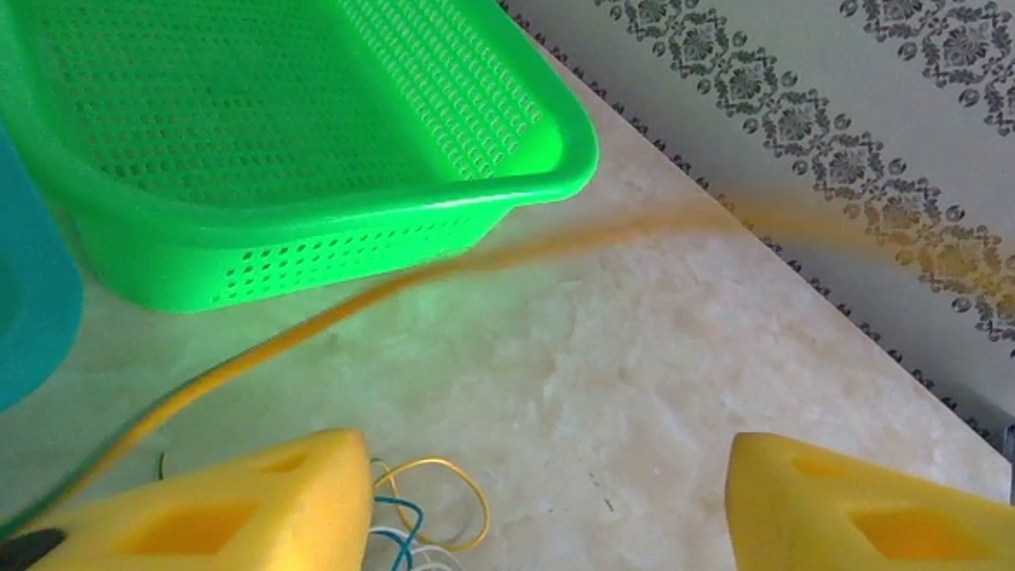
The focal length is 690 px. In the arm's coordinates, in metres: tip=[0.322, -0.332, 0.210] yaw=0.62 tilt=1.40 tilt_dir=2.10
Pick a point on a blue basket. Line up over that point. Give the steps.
Blue basket: pixel (40, 280)
Going straight down, the gripper lands: below the picture
Error right in the picture ≈ -0.098 m
Error up in the picture ≈ 0.069 m
Picture right, in the arm's axes = (cos(yaw), sin(yaw)) = (cos(0.62), sin(0.62)) = (0.814, 0.581)
Picture up, in the arm's axes = (-sin(yaw), cos(yaw)) = (-0.581, 0.814)
Move = error right × picture right + error up × picture up = -0.098 × (0.814, 0.581) + 0.069 × (-0.581, 0.814) = (-0.120, -0.001) m
New position = tip + move = (0.322, -0.332) + (-0.120, -0.001) = (0.202, -0.333) m
Length of the move = √((-0.120)² + (-0.001)²) = 0.120 m
Lined up before the move (within 0.02 m)? 0.120 ≥ 0.02, so no
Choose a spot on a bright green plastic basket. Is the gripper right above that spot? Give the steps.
Bright green plastic basket: pixel (268, 92)
Going straight down, the gripper lands: below the picture
Error right in the picture ≈ -0.103 m
Error up in the picture ≈ 0.318 m
Picture right, in the arm's axes = (cos(yaw), sin(yaw)) = (cos(0.62), sin(0.62)) = (0.814, 0.581)
Picture up, in the arm's axes = (-sin(yaw), cos(yaw)) = (-0.581, 0.814)
Move = error right × picture right + error up × picture up = -0.103 × (0.814, 0.581) + 0.318 × (-0.581, 0.814) = (-0.269, 0.199) m
New position = tip + move = (0.322, -0.332) + (-0.269, 0.199) = (0.053, -0.133) m
Length of the move = √((-0.269)² + 0.199²) = 0.335 m
Lined up (within 0.02 m)? 0.335 ≥ 0.02, so no
